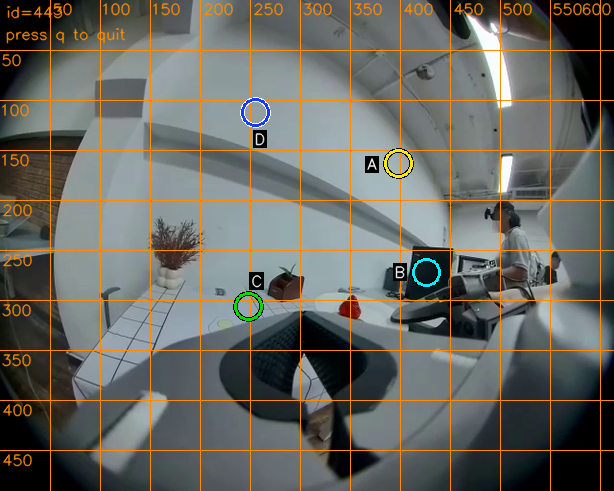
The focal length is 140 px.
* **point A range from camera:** 149.8 cm
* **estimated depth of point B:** 97.1 cm
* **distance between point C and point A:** 210.2 cm
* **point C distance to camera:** 50.1 cm
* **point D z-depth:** 64.3 cm
